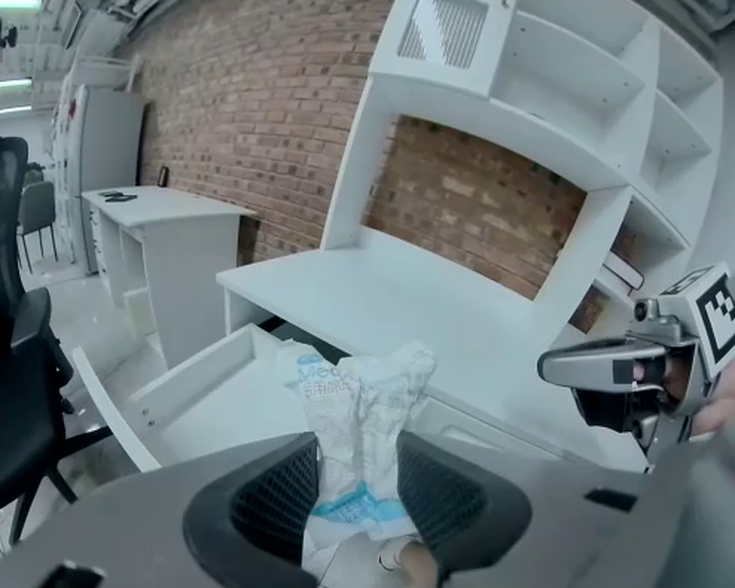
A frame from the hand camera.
1. If I drew a straight line from the surface at (424, 241) to the surface at (225, 462), how long would it be? Use centimeters.
About 88.0 cm.
2. Is the surface at (424, 241) nearer than 47 cm to the camera or not?
No.
3. How much further from the camera does the surface at (429, 139) appear to be than the surface at (500, 334)? Use centimeters.
About 21.7 cm.
4. The surface at (320, 427) is how far from the camera? Use centimeters.
About 9.4 cm.
5. Please tell me the depth of the surface at (331, 221) as seen from the camera. Use centimeters.
About 63.7 cm.
